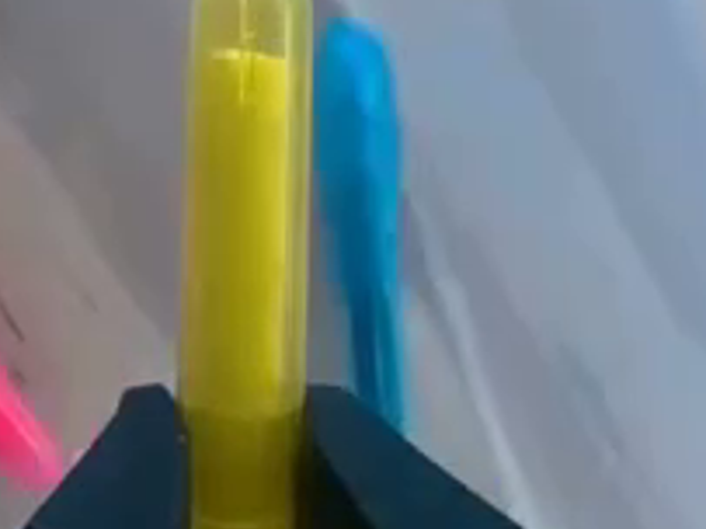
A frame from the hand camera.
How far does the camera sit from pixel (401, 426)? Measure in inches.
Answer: 8.2 inches.
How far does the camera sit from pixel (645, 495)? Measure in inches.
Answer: 9.1 inches.
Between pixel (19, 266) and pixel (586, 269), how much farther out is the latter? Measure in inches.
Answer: 1.3 inches.
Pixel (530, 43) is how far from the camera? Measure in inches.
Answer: 8.4 inches.
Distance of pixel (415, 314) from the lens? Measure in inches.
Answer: 8.4 inches.
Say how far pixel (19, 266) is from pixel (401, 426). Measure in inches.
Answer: 2.9 inches.
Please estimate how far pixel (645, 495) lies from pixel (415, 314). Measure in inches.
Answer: 2.3 inches.
